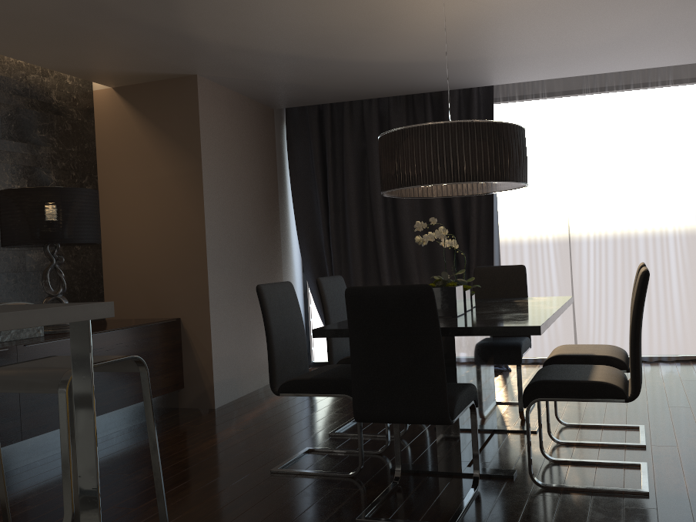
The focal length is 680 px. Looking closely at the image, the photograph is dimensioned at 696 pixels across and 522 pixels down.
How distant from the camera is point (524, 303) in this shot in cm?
383

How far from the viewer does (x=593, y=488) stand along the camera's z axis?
114 inches

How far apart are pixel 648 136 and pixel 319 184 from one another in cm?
305

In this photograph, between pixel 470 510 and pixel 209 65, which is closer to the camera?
pixel 470 510

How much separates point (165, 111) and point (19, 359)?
7.17ft

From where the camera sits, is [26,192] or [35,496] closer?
[35,496]

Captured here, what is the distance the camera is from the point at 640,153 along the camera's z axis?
19.0 ft

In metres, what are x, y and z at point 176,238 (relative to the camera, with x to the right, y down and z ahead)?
(-1.29, -0.17, 5.27)

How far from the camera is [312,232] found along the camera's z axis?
670 centimetres

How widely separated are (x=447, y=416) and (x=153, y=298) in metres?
3.33

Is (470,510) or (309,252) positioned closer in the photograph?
(470,510)

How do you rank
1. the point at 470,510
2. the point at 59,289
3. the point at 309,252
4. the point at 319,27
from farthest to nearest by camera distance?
the point at 309,252, the point at 59,289, the point at 319,27, the point at 470,510

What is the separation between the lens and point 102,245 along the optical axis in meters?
5.55

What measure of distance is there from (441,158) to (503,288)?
5.42ft

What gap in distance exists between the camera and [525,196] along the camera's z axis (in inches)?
243

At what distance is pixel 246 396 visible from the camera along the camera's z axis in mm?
5583

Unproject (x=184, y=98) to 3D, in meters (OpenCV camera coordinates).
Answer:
(-1.22, -1.22, 5.21)

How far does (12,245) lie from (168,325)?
46.8 inches

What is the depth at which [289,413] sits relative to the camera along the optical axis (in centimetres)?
486

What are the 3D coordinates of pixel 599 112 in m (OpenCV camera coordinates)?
(2.27, -1.35, 5.93)

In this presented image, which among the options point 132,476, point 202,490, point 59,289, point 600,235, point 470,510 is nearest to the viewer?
point 470,510

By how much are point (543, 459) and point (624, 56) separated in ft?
10.6

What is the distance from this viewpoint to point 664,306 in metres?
5.77
